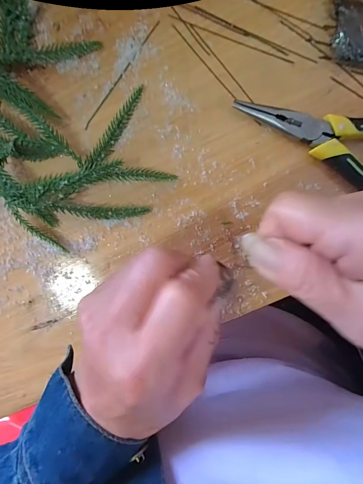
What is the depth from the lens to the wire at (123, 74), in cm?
22.3
